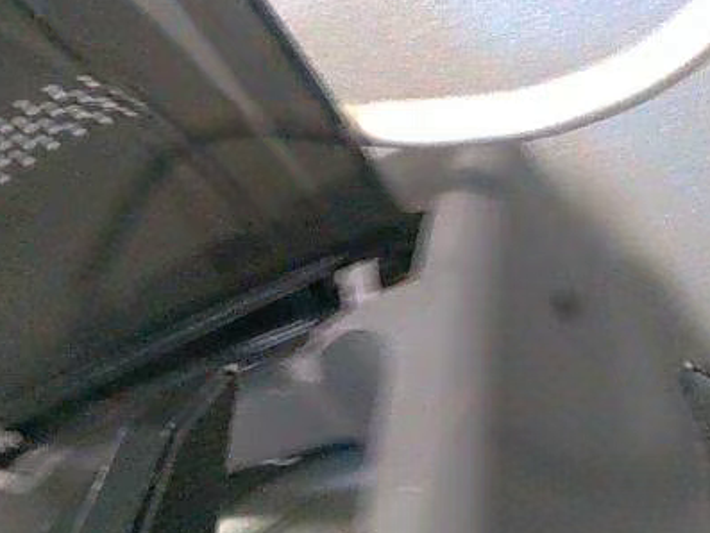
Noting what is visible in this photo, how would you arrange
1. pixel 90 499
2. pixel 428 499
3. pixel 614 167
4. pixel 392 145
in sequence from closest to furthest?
pixel 90 499, pixel 428 499, pixel 392 145, pixel 614 167

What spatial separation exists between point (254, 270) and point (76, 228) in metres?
0.101

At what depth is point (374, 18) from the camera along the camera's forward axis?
414 millimetres

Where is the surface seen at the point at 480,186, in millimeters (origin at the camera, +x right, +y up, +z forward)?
(54, 34, 309)

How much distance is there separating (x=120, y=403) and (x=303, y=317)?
164 mm

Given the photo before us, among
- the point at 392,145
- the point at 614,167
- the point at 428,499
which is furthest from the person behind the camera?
the point at 614,167

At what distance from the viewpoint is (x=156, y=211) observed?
369 mm

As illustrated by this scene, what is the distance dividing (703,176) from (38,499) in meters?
0.484

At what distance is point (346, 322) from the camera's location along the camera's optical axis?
0.318m

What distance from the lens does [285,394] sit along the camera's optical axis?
14.62 inches

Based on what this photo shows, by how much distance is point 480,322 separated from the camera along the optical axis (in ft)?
0.804

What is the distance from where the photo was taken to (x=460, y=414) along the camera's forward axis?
209 mm

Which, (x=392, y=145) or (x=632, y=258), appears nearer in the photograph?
(x=392, y=145)

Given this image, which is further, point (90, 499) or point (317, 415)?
point (317, 415)

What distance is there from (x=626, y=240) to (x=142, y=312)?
30.2 cm

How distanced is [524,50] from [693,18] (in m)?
0.176

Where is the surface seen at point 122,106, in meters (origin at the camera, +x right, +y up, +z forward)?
(-0.105, 0.072, 0.332)

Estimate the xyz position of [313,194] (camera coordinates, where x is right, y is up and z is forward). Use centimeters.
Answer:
(-1.9, 3.3, 33.4)

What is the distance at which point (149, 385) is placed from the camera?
0.429 metres

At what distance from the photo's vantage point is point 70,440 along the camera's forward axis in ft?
1.579

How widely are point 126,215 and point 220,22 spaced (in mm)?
129

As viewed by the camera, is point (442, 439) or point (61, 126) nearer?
point (442, 439)

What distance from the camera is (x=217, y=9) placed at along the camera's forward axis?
0.935 feet
